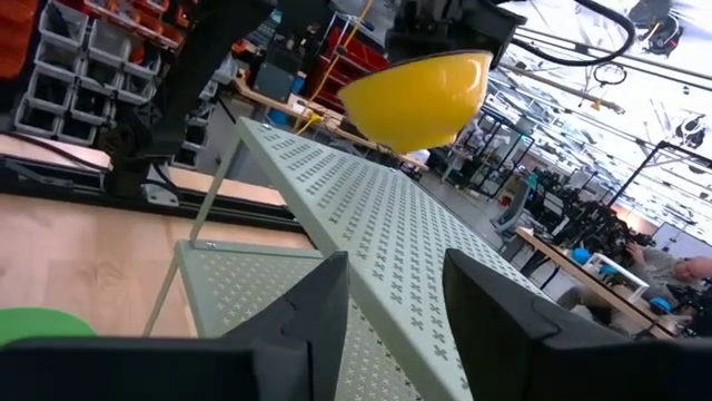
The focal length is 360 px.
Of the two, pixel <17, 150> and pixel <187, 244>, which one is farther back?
pixel <17, 150>
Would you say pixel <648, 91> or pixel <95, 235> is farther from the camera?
pixel <648, 91>
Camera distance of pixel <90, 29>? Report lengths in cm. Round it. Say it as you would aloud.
one hundred sixty-six centimetres
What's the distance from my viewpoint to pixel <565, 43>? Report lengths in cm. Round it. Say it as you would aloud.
three hundred eighty-eight centimetres
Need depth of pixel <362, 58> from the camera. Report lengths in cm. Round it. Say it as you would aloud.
four hundred ninety centimetres
